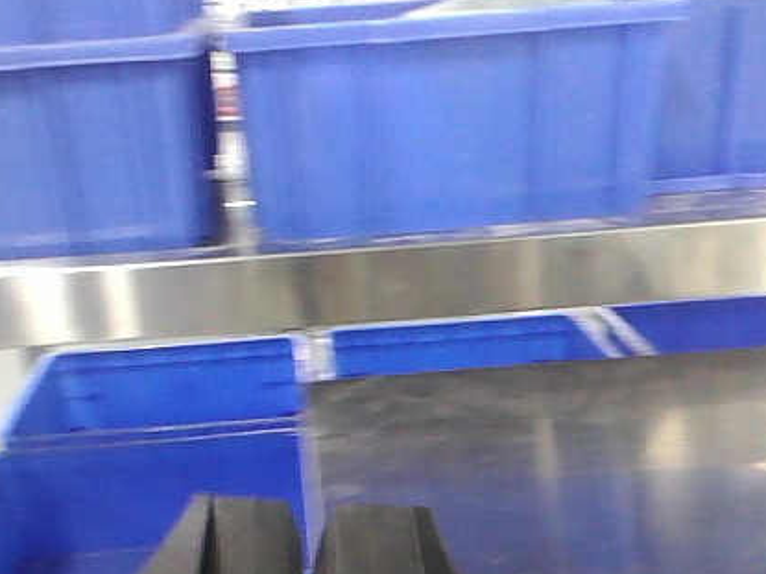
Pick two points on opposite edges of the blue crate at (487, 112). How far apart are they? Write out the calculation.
Real size ≈ 32.0 cm
Edges: (246, 128), (658, 102)
Size in pixels = √((658 − 246)² + (128 − 102)²) = 413 px
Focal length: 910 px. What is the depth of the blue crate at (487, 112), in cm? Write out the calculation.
Distance from the camera = focal length × real size ÷ size in pixels = 910 × 32.0 ÷ 413 = 70.5 cm
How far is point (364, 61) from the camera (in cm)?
69.2
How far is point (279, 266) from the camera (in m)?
0.69
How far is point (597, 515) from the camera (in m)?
0.51
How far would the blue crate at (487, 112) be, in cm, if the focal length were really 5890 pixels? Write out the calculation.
Distance from the camera = focal length × real size ÷ size in pixels = 5890 × 32.0 ÷ 413 = 456.4 cm
